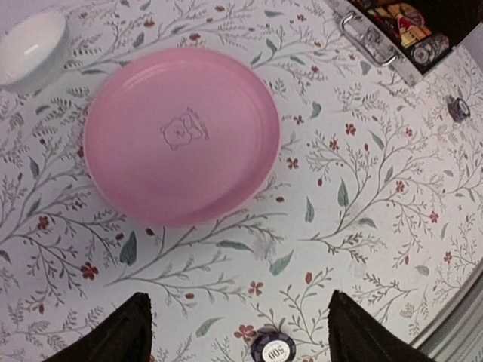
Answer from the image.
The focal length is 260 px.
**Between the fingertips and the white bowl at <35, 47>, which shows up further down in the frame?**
the fingertips

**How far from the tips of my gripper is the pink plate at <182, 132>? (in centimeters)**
around 20 cm

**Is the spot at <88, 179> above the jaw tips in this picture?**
yes

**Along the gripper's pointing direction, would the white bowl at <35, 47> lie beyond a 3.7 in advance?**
yes

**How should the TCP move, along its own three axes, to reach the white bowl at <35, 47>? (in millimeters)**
left: 275 mm, up: 143 mm and forward: 229 mm

